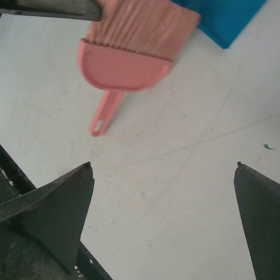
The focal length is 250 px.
how far left-right is the brush near (123, 55) relative to the hand
Report lengths in mm. Count right as positive. -42
How much more must the gripper move forward for its fingers to be level with the brush near (123, 55)? Report lengths in mm. 153
